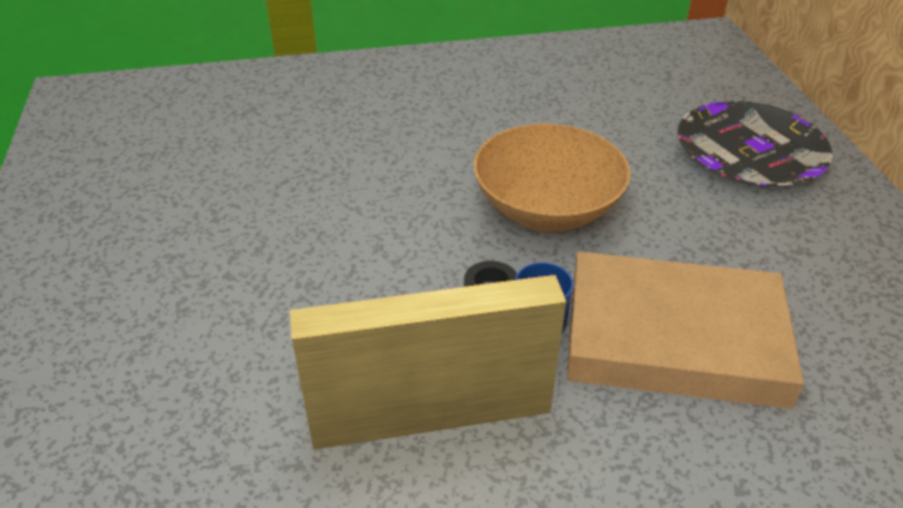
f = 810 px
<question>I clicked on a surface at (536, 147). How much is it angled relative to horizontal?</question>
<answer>about 56 deg</answer>
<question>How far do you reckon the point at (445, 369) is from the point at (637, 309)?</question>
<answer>about 19.5 cm</answer>
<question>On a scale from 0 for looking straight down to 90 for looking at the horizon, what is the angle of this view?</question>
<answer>about 48 deg</answer>
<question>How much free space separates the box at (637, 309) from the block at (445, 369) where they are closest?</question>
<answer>about 2.2 cm</answer>
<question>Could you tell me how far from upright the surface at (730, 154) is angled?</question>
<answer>about 90 deg</answer>
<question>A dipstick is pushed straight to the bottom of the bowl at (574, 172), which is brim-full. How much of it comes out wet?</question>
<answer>about 4.6 cm</answer>
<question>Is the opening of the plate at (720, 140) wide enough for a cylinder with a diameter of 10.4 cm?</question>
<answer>yes</answer>
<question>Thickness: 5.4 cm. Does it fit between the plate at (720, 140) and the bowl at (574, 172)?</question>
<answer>yes</answer>
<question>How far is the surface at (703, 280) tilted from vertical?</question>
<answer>about 90 deg</answer>
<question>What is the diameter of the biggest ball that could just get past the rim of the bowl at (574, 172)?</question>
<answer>about 15.0 cm</answer>
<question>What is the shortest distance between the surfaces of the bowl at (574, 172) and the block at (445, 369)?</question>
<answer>about 16.2 cm</answer>
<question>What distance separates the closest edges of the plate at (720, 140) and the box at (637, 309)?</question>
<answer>about 15.6 cm</answer>
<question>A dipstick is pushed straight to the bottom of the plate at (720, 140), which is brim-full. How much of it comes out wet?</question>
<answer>about 1.4 cm</answer>
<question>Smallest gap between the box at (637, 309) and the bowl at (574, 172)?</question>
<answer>about 3.4 cm</answer>
